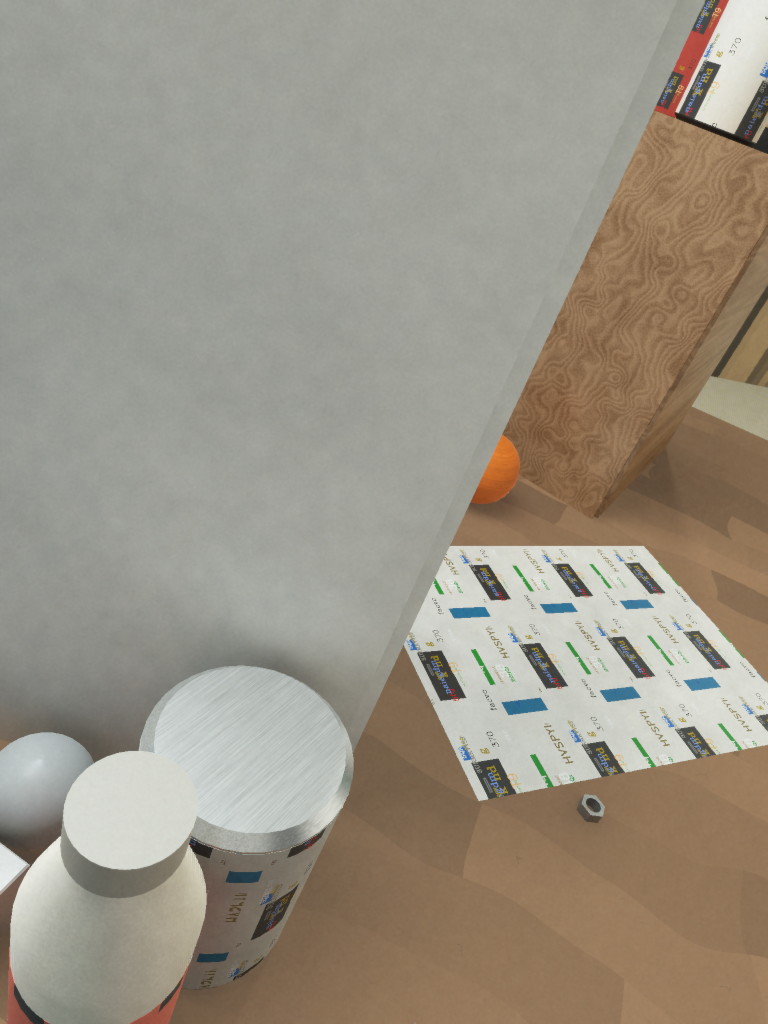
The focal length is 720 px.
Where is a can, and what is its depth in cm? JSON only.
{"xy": [252, 802], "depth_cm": 22.9}
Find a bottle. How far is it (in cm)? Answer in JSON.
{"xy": [111, 900], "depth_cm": 16.7}
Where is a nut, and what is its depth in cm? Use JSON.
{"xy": [593, 805], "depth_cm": 40.8}
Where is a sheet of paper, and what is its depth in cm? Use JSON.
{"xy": [576, 667], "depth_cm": 50.3}
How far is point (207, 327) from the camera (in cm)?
21.4
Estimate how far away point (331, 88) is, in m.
0.177
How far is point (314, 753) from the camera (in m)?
0.250
